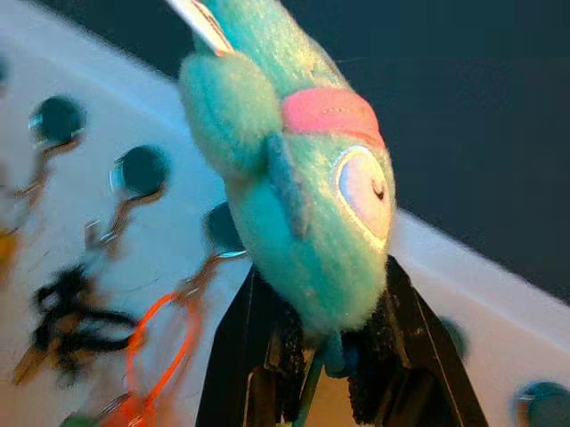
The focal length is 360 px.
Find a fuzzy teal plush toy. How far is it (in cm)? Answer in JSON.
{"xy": [294, 144], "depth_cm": 6.7}
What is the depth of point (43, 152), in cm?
14.7
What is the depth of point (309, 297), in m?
0.07
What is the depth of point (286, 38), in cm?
8.2
